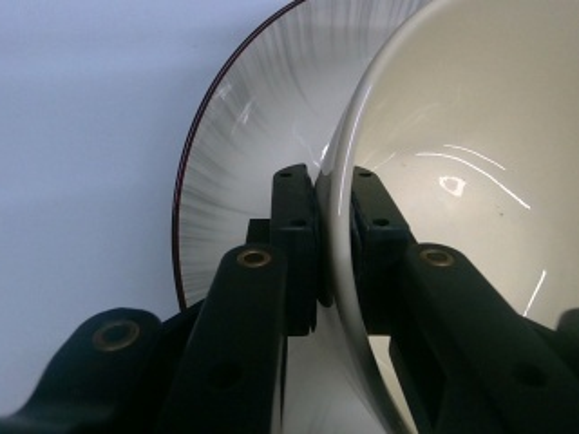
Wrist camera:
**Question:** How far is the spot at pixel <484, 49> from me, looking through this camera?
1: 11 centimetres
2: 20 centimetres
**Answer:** 1

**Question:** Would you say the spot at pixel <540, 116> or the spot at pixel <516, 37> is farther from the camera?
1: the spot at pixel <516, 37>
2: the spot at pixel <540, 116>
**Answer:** 2

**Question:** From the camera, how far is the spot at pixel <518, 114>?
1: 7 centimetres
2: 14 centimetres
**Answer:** 2

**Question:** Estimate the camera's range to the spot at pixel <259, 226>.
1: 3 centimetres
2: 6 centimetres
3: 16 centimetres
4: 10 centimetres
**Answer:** 4

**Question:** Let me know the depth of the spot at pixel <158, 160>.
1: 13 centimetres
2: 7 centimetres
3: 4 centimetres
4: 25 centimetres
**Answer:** 1

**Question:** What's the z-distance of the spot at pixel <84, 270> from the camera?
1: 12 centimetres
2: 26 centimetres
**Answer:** 1

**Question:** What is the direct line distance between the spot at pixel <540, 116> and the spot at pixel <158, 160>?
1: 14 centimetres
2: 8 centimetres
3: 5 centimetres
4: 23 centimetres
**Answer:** 1

